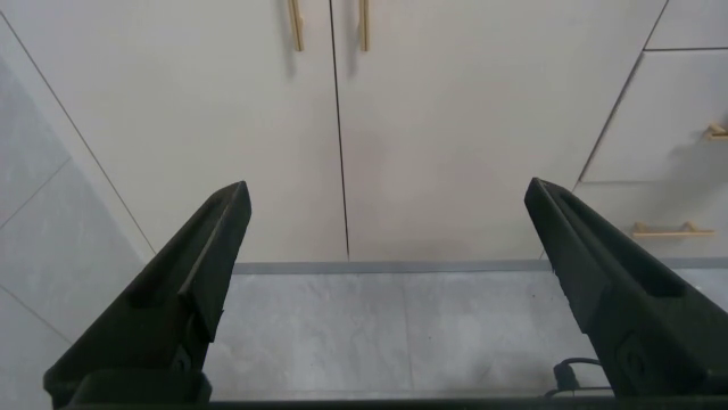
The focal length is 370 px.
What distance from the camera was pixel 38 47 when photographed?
472 mm

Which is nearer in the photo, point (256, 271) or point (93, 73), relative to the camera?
point (93, 73)

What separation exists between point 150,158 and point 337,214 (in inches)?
12.87

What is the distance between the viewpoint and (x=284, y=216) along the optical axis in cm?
69.7

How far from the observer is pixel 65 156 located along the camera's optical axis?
582 mm

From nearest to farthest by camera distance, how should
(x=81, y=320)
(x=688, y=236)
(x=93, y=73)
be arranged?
(x=93, y=73), (x=81, y=320), (x=688, y=236)

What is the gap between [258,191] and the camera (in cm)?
65.1

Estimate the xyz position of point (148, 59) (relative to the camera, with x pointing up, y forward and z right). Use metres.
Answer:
(0.198, 0.485, -0.284)

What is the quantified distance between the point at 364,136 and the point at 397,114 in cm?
6.2

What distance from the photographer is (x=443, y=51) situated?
489 mm

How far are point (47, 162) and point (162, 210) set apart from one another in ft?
0.590

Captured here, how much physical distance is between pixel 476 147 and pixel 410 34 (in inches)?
8.44

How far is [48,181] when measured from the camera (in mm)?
555

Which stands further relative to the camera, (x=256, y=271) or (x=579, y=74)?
(x=256, y=271)

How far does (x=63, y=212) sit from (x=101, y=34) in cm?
29.5

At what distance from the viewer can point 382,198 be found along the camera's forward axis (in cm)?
67.2

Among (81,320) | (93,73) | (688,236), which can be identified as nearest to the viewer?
(93,73)

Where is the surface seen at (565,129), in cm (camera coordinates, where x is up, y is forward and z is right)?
(12.6, 57.8, 32.0)

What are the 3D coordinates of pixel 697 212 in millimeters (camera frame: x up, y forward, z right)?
(-6, 724, 667)

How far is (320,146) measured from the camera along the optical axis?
58.8cm

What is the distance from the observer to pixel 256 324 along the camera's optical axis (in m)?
0.807

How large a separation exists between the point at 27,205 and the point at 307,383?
0.544 meters

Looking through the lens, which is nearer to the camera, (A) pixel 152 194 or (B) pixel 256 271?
(A) pixel 152 194
